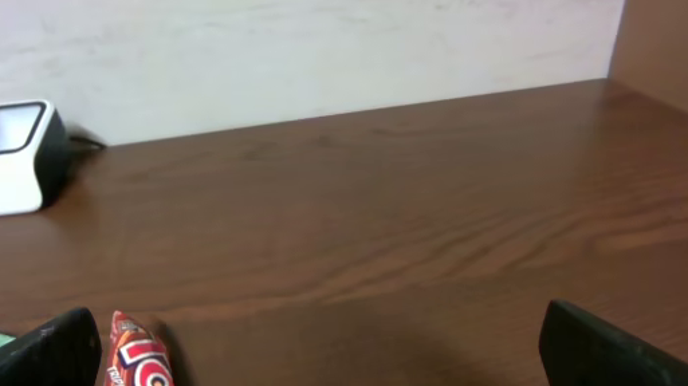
distance from camera to the spot at (161, 319): 30.8cm
camera-to-spot at (539, 204) distance: 40.6cm
the spot at (132, 275) distance from the spot at (676, 217): 45.5cm
the spot at (616, 165) or the spot at (676, 217) in front: the spot at (676, 217)
